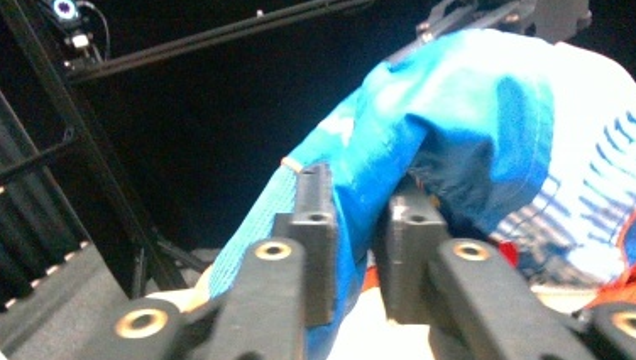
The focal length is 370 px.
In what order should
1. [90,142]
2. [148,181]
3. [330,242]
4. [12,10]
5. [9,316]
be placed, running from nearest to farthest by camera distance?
1. [330,242]
2. [12,10]
3. [90,142]
4. [148,181]
5. [9,316]

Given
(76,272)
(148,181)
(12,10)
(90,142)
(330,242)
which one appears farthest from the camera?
(76,272)

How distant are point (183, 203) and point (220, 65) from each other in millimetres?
654

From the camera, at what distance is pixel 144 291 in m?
1.466

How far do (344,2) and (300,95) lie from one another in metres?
0.357

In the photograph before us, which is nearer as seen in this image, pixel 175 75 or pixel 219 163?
pixel 175 75

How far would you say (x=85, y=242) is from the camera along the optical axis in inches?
91.65

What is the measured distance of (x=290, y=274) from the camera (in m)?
0.066

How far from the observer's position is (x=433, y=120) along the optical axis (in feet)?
0.268

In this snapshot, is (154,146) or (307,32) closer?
(307,32)

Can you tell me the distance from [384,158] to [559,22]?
0.177 m

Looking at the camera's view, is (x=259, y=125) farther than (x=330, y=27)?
Yes

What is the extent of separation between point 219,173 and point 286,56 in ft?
1.838

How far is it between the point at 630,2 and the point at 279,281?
1.244m

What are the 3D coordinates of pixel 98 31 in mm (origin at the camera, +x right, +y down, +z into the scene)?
(-746, -506, 1240)

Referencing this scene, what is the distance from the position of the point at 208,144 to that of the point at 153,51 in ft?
1.315

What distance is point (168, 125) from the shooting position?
1414 millimetres

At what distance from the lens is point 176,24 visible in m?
1.239

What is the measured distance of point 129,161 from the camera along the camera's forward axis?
1510 mm

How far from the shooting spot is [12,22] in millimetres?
1077

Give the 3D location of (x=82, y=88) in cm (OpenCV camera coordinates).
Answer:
(-84.6, -32.7, 130.4)

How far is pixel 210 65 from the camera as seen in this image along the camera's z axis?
1263 mm

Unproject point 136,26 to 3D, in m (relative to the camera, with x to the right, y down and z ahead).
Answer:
(-0.625, -0.528, 1.254)
